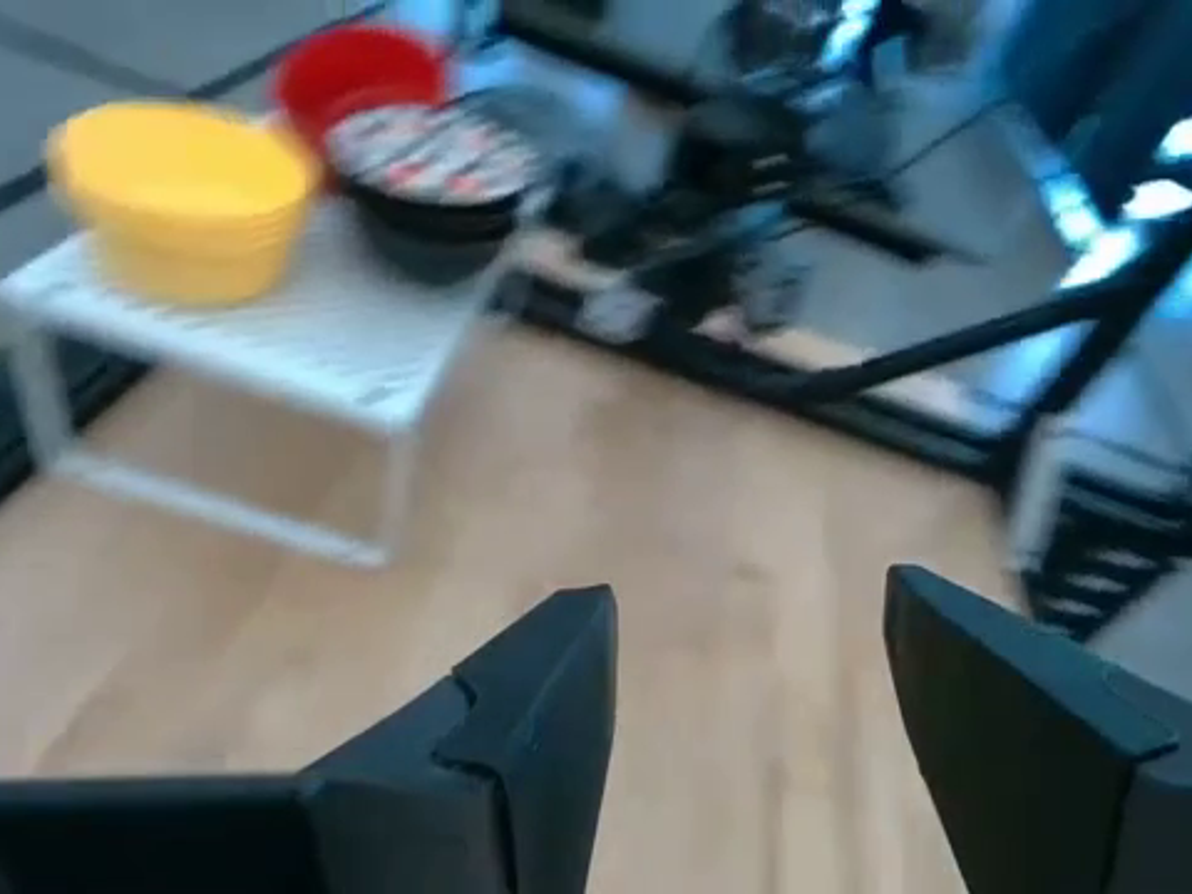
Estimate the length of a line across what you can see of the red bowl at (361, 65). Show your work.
Real size ≈ 10.7 cm
Opposite edges: (287, 113), (425, 44)
Apparent size = sqrt((425 - 287)^2 + (113 - 44)^2) = 154 px
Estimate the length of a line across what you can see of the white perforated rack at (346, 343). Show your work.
Real size ≈ 21.8 cm
Opposite edges: (6, 280), (426, 403)
Apparent size = sqrt((426 - 6)^2 + (403 - 280)^2) = 438 px
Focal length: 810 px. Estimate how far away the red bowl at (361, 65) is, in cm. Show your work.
Distance = focal length * real size / apparent size = 810 * 10.7 / 154 = 56.3 cm
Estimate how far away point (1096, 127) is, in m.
4.400
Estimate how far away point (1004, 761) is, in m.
0.075
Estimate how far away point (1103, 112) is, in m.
4.367
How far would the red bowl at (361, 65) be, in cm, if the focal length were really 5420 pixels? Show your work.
Distance = focal length * real size / apparent size = 5420 * 10.7 / 154 = 376.6 cm
